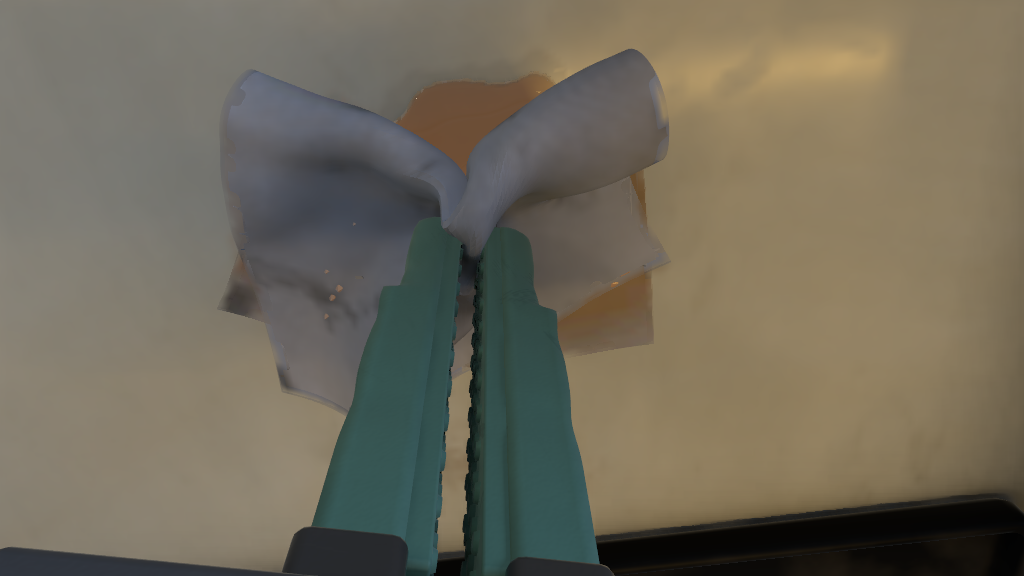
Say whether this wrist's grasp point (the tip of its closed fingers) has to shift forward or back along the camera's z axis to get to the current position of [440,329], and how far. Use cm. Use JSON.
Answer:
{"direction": "back", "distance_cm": 4.9}

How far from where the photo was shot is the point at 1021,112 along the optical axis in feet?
0.562

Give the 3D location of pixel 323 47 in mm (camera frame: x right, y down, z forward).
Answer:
(-44, -56, 159)

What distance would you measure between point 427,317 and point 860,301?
5.36 inches

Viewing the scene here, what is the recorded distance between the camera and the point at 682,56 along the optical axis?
0.533 ft

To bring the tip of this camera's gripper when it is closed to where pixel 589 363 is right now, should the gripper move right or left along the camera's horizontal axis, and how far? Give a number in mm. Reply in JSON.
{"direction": "right", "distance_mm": 33}

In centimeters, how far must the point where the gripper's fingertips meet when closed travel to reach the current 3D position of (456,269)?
2.8

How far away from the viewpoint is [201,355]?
0.193 metres

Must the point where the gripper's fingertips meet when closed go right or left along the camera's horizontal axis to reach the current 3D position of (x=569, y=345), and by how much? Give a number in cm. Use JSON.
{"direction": "right", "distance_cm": 2.7}

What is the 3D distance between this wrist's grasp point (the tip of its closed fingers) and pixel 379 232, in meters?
0.025

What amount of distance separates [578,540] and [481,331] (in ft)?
0.172

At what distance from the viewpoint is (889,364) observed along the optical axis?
8.00 inches

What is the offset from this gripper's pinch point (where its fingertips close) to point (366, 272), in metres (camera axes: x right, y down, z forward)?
(-0.028, 0.004, 0.011)

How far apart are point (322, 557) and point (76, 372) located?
163 millimetres

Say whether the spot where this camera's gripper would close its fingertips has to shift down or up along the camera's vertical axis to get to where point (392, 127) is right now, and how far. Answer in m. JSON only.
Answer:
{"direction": "up", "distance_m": 0.027}

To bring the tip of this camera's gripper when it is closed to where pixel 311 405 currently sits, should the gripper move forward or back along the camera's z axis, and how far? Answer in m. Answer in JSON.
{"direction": "forward", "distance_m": 0.034}

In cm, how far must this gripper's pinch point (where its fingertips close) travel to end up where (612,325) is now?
5.0

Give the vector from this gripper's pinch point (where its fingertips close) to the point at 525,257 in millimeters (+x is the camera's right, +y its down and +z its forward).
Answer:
(13, 2, -17)

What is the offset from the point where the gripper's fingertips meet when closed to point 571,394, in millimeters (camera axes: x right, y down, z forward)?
(28, 41, 36)

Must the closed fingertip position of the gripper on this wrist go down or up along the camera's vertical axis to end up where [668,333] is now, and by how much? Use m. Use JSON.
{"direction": "down", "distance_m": 0.022}
